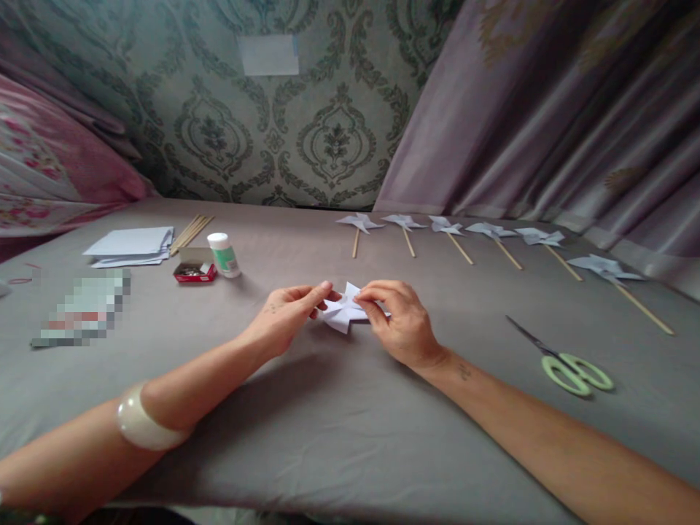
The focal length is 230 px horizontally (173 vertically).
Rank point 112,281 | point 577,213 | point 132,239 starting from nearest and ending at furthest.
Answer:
point 112,281, point 132,239, point 577,213

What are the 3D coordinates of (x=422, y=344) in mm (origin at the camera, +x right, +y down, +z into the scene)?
(71, 109, 239)

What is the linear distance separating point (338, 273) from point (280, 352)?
0.734ft

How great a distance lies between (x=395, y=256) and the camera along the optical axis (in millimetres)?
501

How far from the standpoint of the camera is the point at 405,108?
611mm

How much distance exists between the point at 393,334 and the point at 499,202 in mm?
692

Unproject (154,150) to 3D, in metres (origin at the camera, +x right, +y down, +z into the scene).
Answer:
(-0.593, -0.453, 0.661)

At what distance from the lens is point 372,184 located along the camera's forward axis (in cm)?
76.0

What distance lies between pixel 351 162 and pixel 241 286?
1.932 feet

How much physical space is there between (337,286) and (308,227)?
0.255 meters

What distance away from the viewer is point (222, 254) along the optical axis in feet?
1.093

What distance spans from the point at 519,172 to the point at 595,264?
1.101 feet

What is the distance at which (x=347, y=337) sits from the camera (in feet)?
0.990

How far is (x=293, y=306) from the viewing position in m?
0.236

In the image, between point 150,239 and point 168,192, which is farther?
point 168,192

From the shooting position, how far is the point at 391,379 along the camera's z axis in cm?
26.2

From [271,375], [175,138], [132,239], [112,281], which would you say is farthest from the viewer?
[175,138]

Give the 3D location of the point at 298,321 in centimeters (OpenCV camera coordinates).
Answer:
(-5.4, 8.1, 23.3)

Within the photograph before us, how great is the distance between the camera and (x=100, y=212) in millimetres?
527

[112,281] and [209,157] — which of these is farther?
[209,157]

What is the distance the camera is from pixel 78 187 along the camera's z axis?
0.478 m

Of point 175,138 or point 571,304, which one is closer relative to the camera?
point 571,304

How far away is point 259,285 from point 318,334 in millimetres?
152
